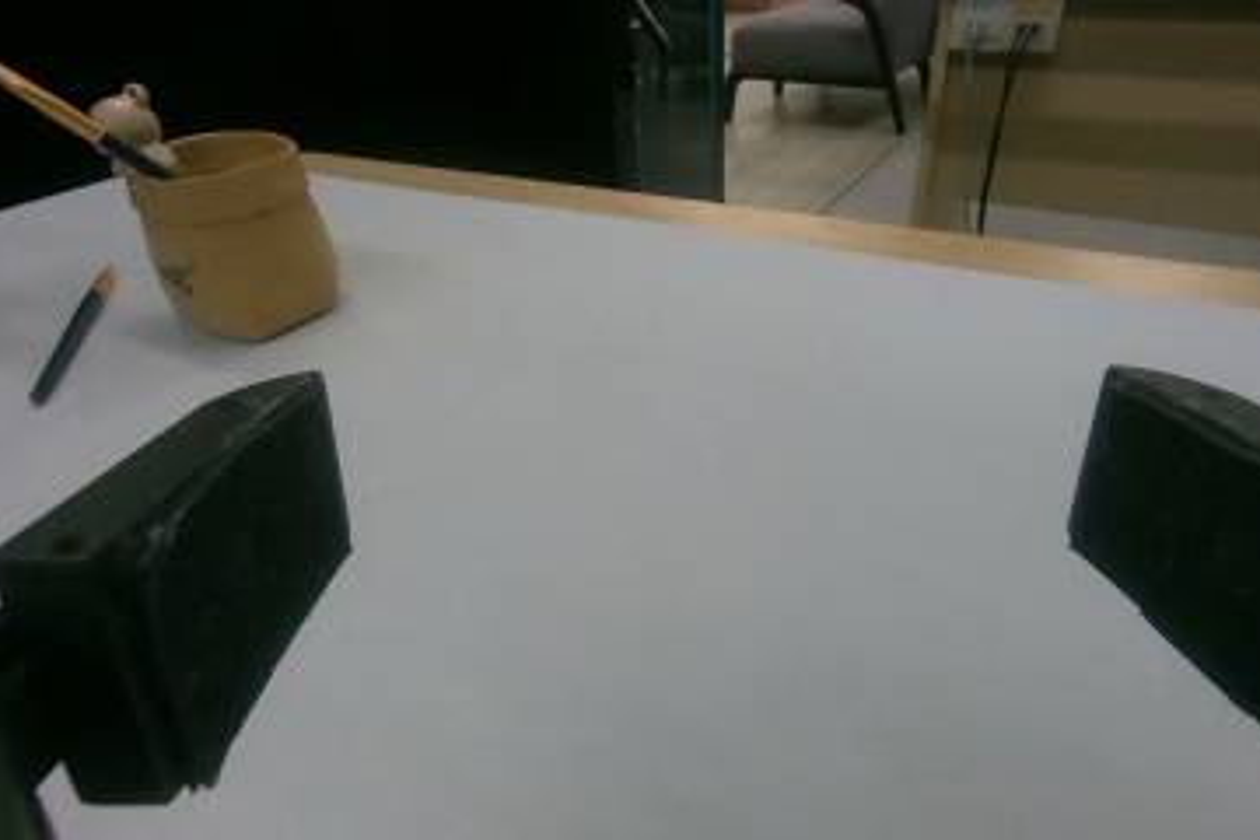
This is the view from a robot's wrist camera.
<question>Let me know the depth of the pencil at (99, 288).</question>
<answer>0.401 m</answer>
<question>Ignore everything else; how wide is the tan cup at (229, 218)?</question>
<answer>0.072 m</answer>
